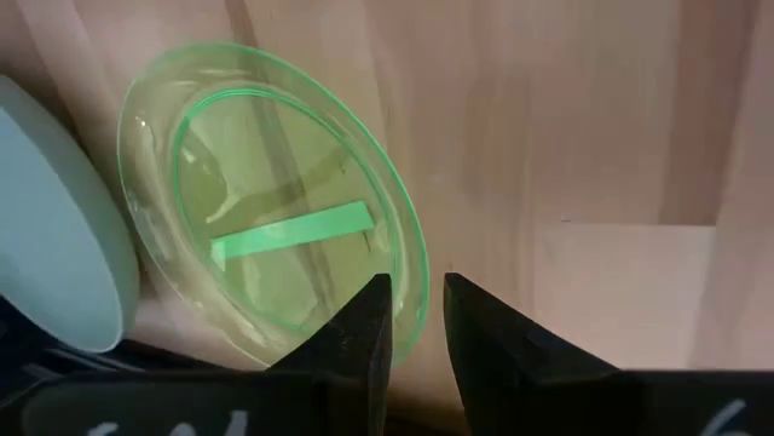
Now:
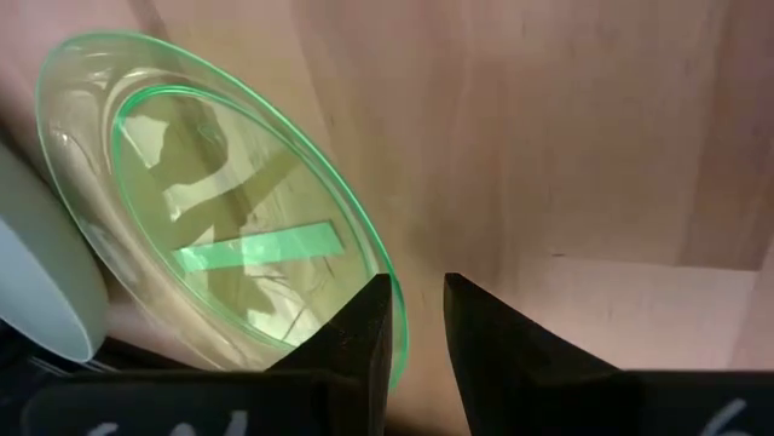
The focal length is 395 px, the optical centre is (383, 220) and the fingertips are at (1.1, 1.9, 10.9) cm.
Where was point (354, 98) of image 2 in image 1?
[411, 97]
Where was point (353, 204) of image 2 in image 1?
[392, 185]
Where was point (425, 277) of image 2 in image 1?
[451, 245]
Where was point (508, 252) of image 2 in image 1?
[525, 220]
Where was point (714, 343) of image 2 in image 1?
[681, 303]
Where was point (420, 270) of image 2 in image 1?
[448, 238]
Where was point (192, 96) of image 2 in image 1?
[264, 98]
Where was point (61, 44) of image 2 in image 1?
[160, 52]
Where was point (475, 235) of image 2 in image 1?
[499, 205]
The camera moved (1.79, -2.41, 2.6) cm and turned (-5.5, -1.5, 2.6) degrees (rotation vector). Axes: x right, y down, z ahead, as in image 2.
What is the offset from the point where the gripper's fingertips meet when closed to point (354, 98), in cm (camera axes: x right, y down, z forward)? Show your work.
Match in image 1: (411, 97)
Lens distortion: small
Without the rotation = (411, 97) rotated by (5.5, 1.5, -2.6) degrees = (416, 52)
Disparity in x = 416 − 354 = 62 px
Pixels from centre = 416 − 383 = 33 px
Depth = (focal length × move right − pixels from centre × move ahead) ÷ disparity = (395 × 1.79 − 33 × 2.6) ÷ 62 = (707.05 − 85.8) ÷ 62 = 621.25 ÷ 62 = 10.0 cm
Right of the camera = (x − centre x) × depth ÷ focal length = (354 − 383) × 10.0 ÷ 395 = -0.7 cm
Down from the camera = (y − centre y) × depth ÷ focal length = (98 − 220) × 10.0 ÷ 395 = -3.1 cm
Offset = (right, down, depth) − fingertips = (-0.7, -3.1, 10.0) − (1.1, 1.9, 10.9) = (-1.8, -5.0, -0.9) cm
Would the fingertips close on that exact spot? no
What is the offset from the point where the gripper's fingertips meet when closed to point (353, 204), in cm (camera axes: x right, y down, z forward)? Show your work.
Match in image 1: (392, 185)
Lens distortion: small
Without the rotation = (392, 185) rotated by (5.5, 1.5, -2.6) degrees = (400, 146)
Disparity in y = 146 − 204 = -58 px
Pixels from centre = 146 − 220 = -74 px
Depth = (focal length × move down − pixels from centre × move ahead) ÷ disparity = (395 × (-2.41) − (-74) × 2.6) ÷ (-58) = (-951.95 − (-192.4)) ÷ (-58) = -759.55 ÷ (-58) = 13.1 cm
Right of the camera = (x − centre x) × depth ÷ focal length = (353 − 383) × 13.1 ÷ 395 = -1.0 cm
Down from the camera = (y − centre y) × depth ÷ focal length = (204 − 220) × 13.1 ÷ 395 = -0.5 cm
Offset = (right, down, depth) − fingertips = (-1.0, -0.5, 13.1) − (1.1, 1.9, 10.9) = (-2.1, -2.4, 2.2) cm
Would the fingertips close on that exact spot? no
